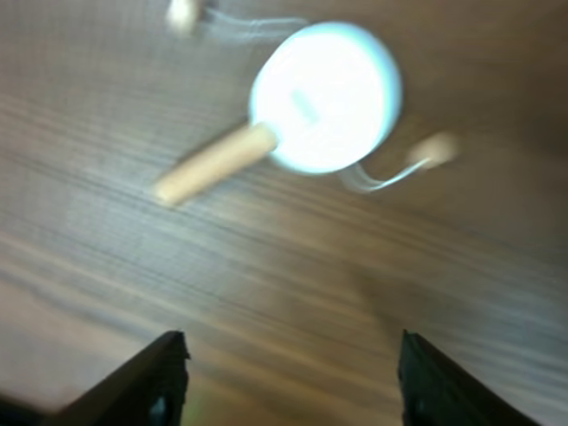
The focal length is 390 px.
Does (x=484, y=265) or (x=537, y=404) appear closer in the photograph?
(x=484, y=265)

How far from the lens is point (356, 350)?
20.0 centimetres

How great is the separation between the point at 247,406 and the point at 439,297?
0.450 ft

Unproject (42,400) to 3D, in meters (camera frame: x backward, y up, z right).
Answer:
(-0.277, -0.135, -0.173)

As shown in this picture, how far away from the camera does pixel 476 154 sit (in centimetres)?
14.8

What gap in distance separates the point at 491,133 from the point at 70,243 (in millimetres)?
210

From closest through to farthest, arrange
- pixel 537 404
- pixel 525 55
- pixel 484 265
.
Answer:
pixel 525 55, pixel 484 265, pixel 537 404

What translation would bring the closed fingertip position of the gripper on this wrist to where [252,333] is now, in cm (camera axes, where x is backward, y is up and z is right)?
(-11.5, -3.2, -1.9)

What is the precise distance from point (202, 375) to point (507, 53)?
0.733ft

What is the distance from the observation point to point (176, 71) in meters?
0.159

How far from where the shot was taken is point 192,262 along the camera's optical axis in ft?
0.649

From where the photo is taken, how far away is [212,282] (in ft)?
0.658

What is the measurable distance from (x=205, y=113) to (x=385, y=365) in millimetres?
154

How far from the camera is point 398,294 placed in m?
0.180

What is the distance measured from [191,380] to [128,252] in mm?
91

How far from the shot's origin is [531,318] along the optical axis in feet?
0.566

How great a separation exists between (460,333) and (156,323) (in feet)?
0.535

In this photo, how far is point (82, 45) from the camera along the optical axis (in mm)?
162

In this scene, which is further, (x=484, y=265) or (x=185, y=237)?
(x=185, y=237)

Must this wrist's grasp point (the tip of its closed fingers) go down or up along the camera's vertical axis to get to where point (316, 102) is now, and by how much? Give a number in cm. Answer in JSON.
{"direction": "up", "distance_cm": 7.5}

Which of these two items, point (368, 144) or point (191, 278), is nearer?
point (368, 144)

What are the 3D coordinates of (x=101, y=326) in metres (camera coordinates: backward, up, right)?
(-0.232, -0.068, -0.109)

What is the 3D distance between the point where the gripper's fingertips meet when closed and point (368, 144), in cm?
8.6

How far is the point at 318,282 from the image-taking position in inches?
7.34

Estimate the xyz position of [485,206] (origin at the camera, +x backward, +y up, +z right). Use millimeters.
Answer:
(-155, 3, 83)

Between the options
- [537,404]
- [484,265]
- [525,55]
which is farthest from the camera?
[537,404]

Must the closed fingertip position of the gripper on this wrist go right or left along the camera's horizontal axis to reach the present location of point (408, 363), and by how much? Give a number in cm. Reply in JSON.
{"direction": "right", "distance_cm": 2.7}
